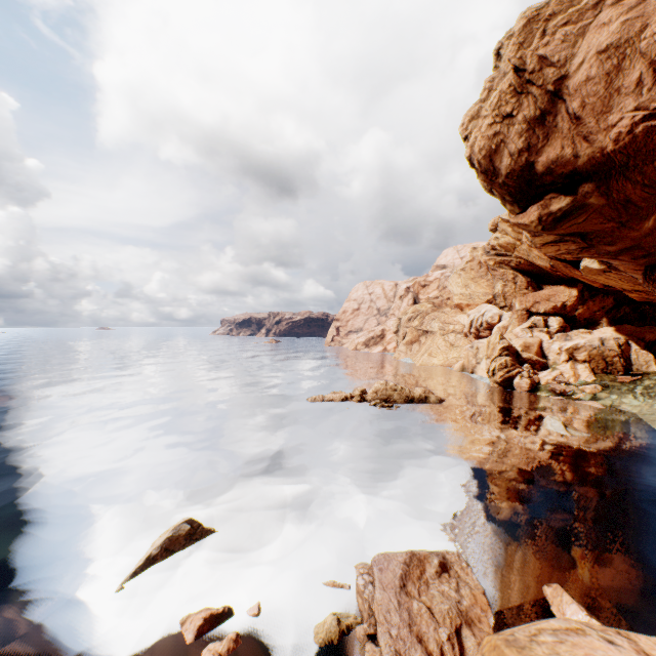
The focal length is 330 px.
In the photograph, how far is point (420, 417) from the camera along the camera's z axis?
115ft

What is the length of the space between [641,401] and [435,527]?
3898 centimetres

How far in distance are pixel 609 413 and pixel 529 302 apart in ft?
82.0

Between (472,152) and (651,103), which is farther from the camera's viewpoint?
(472,152)

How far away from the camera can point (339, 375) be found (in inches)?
2404

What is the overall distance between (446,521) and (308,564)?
24.9 feet

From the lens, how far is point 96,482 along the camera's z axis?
2094 cm

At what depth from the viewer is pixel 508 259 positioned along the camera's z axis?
216 ft

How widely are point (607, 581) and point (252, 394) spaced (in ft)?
128

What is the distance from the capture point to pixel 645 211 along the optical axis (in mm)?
22078

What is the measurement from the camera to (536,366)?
50750mm

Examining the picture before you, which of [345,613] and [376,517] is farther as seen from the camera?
[376,517]

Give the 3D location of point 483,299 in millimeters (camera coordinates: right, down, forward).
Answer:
(35567, -6456, 75125)

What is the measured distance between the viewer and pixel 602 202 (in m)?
22.4

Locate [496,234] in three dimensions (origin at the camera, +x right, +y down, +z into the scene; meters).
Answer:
(34.47, -19.18, 67.06)

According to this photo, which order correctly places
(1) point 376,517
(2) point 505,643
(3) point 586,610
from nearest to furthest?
(2) point 505,643
(3) point 586,610
(1) point 376,517

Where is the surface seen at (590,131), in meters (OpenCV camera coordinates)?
(16.29, -12.17, 20.33)

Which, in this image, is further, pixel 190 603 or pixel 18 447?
pixel 18 447

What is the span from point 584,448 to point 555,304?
35.9m

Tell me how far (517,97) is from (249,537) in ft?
110

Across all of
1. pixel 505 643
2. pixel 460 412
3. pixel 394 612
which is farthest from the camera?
pixel 460 412

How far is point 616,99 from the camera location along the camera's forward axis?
61.7 ft

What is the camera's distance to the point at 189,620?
11.0 meters
